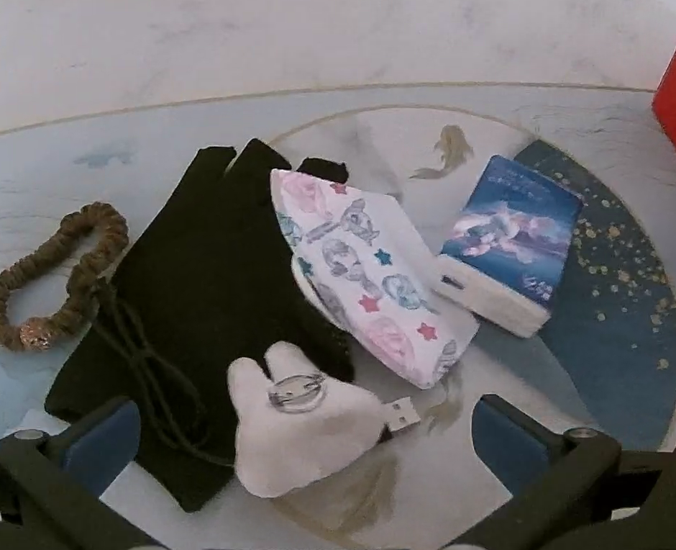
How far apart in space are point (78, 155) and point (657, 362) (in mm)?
322

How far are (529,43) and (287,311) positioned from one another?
0.288 m

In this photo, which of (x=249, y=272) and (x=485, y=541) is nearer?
(x=485, y=541)

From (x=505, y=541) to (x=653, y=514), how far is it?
0.078 feet

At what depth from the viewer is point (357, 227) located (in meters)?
0.238

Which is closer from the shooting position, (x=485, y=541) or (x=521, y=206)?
(x=485, y=541)

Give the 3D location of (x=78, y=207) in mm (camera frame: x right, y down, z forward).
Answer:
(-133, -35, 253)

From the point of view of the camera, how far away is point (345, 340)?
0.219 meters

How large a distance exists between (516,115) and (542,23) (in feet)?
0.462

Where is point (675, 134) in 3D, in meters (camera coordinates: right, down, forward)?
(0.232, -0.095, 0.306)

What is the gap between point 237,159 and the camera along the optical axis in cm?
26.4

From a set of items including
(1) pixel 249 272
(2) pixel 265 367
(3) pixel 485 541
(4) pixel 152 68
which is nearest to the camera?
(3) pixel 485 541

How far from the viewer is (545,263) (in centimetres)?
21.5

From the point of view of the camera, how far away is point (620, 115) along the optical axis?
323 millimetres

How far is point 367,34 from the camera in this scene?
350 millimetres

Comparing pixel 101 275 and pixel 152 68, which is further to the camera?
pixel 152 68

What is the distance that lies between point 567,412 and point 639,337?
5.9cm

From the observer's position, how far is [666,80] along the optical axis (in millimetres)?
306

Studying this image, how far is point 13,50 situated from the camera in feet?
1.103

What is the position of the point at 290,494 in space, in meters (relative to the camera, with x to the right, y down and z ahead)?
(-0.017, 0.080, 0.184)

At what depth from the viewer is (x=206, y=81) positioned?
1.026ft

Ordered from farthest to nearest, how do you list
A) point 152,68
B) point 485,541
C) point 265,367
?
point 152,68
point 265,367
point 485,541

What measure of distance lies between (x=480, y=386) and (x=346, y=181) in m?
0.116
